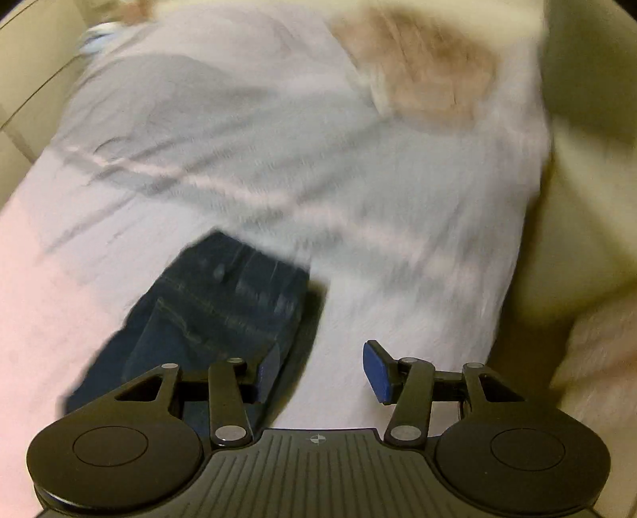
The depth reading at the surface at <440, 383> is 8.4 cm.
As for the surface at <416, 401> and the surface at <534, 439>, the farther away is the surface at <416, 401>.
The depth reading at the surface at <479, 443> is 5.0 cm.
